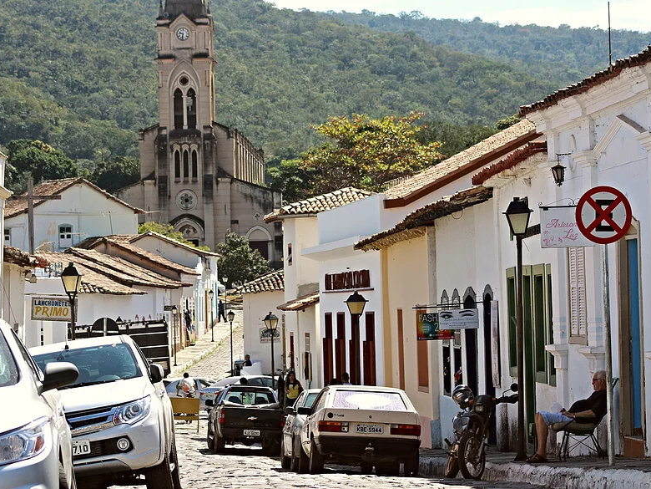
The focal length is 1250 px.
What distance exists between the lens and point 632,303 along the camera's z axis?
536 inches

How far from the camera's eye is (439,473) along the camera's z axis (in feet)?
58.4

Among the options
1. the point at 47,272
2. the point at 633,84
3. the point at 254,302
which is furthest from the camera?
the point at 254,302

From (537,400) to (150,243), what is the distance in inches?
2263

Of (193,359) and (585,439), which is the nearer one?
(585,439)

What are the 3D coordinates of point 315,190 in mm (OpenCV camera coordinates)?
(-545, -2835, 65248)

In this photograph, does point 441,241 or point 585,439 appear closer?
point 585,439

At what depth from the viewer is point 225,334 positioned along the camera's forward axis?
75.8 metres

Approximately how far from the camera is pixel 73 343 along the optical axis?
12.5 metres

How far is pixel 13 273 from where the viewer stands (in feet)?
107

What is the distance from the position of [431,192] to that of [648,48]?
702 inches

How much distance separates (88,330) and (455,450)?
29540 mm

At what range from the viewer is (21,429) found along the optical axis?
6643 millimetres

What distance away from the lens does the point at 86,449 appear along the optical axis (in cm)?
1065

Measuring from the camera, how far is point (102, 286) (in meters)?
44.0

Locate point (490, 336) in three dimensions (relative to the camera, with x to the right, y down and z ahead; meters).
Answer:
(2.62, 1.46, 19.83)

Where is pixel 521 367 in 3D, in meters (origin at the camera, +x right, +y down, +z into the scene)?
(2.30, 1.44, 14.68)

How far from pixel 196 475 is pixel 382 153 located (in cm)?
4714

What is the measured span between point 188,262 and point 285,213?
33.6 metres

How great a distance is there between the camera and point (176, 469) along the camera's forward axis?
11.5 metres

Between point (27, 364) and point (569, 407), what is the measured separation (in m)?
8.96

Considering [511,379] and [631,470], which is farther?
[511,379]

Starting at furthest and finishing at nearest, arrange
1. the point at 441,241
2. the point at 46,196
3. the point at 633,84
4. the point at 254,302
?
the point at 46,196
the point at 254,302
the point at 441,241
the point at 633,84
